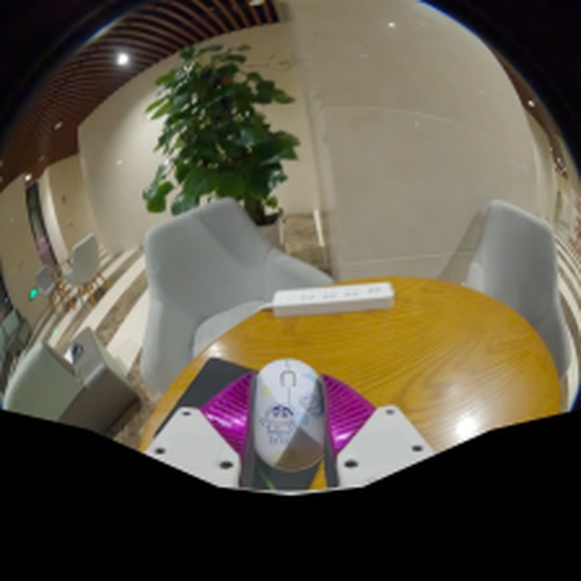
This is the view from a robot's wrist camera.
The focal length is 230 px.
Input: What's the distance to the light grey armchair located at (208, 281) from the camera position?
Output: Close to 94.4 centimetres.
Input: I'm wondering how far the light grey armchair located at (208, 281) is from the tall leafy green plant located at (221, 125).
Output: My estimate is 79.1 centimetres.
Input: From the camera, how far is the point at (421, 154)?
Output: 62.4 centimetres, roughly.
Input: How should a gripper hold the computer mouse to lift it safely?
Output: Grip it gently by its two sides, without pressing on the buttons.
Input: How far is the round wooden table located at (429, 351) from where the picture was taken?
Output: The depth is 31.4 centimetres.
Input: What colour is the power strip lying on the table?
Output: The power strip is white.
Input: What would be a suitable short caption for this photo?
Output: Gripper at a lounge table
